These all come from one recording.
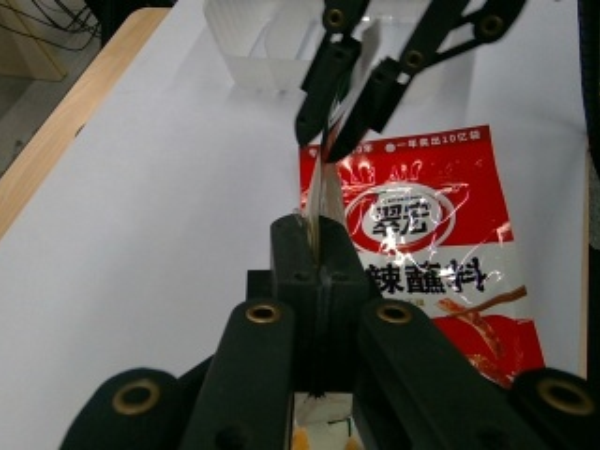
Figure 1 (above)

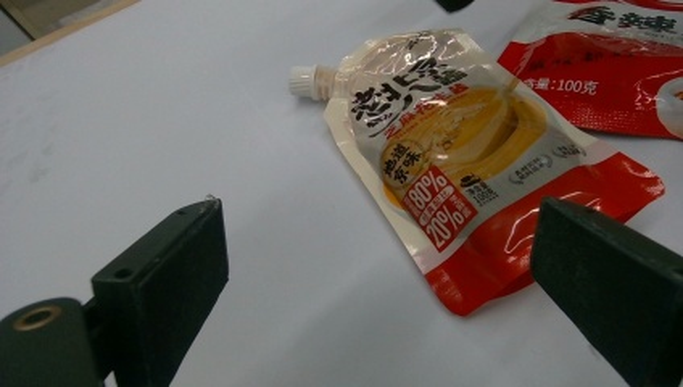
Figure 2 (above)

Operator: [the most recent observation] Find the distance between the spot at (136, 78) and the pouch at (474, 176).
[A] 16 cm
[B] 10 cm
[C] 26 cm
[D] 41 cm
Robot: C
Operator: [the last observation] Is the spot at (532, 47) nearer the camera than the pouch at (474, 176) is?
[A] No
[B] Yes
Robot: A
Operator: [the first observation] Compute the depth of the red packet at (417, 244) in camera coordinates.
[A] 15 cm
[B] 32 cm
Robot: B
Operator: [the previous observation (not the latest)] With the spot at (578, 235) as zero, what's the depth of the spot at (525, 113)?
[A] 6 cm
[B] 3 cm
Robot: A
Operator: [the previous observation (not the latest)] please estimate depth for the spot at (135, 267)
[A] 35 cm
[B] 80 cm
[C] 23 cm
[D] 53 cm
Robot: A
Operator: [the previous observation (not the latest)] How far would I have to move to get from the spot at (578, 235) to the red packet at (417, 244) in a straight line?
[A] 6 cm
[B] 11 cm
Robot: B
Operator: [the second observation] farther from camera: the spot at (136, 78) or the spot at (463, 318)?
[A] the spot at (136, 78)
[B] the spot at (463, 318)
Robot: A
